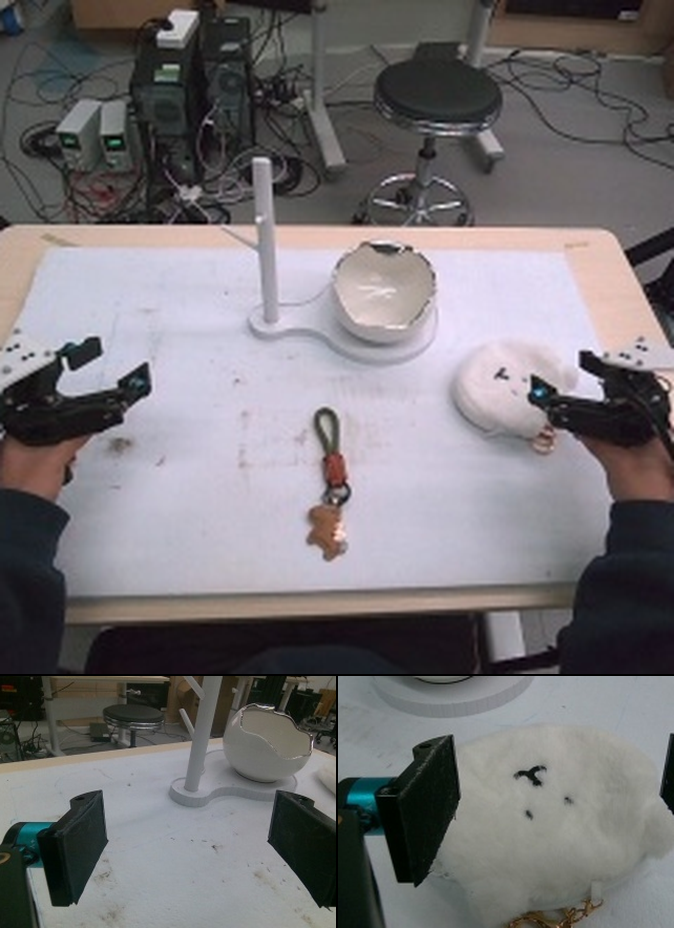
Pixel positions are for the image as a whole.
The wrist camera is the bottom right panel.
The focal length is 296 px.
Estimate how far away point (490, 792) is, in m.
0.20
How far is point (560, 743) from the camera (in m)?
0.21
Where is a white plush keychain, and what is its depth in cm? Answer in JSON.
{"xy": [555, 844], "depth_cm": 17.3}
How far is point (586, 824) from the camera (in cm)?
18.4
